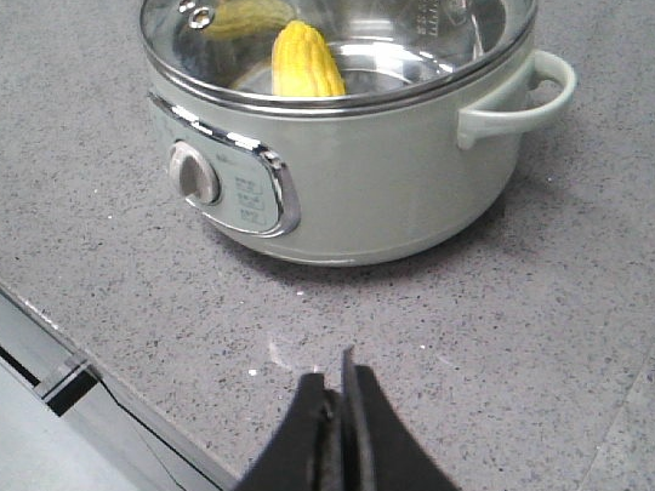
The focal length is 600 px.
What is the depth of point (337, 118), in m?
0.291
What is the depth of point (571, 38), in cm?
56.4
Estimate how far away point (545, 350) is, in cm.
34.8
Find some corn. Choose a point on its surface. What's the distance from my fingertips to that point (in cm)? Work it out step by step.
Where the fingertips would meet: at (342, 416), depth ≈ 11.7 cm
Corn: at (303, 61), depth ≈ 40.4 cm
Forward = object depth - fingertip depth = 40.4 - 11.7 = 28.7 cm
Right of the fingertips ≈ -1.9 cm
Down from the fingertips ≈ -16.1 cm
Total distance = √(forward² + right² + down²) = √(28.7² + (-1.9)² + (-16.1)²) = 33.0 cm
